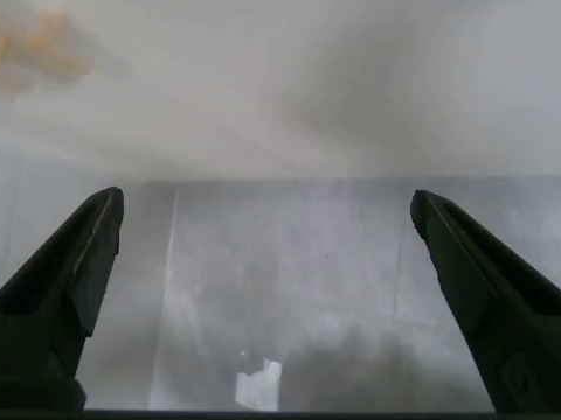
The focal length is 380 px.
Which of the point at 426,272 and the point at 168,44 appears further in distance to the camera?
the point at 426,272

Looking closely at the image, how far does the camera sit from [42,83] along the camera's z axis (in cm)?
36.2

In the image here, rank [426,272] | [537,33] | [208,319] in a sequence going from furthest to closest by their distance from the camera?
[208,319] > [426,272] > [537,33]

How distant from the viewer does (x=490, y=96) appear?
0.33 meters

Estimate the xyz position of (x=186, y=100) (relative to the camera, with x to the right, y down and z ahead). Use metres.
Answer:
(-0.096, -0.111, 0.381)

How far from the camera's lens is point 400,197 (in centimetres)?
69.0

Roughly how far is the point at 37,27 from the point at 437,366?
66.8 centimetres

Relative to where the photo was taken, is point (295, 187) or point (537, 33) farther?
point (295, 187)

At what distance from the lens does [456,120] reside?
383 mm

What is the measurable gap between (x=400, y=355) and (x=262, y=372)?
28.3cm

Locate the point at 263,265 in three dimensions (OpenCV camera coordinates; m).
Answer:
(-0.038, 0.118, 0.816)

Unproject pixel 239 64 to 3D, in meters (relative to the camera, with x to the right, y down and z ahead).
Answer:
(-0.033, -0.116, 0.302)

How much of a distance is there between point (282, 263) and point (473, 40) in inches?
23.51

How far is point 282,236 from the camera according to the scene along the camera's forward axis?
2.636 ft

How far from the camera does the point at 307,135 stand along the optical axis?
1.512ft

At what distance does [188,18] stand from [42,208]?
57.3cm

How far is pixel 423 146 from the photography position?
46.4 centimetres

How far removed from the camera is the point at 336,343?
2.331 ft

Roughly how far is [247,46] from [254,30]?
22mm

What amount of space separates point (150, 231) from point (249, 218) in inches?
9.15

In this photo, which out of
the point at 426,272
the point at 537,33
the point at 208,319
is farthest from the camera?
the point at 208,319

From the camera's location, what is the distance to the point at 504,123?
0.38 meters

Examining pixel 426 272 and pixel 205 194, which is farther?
pixel 205 194
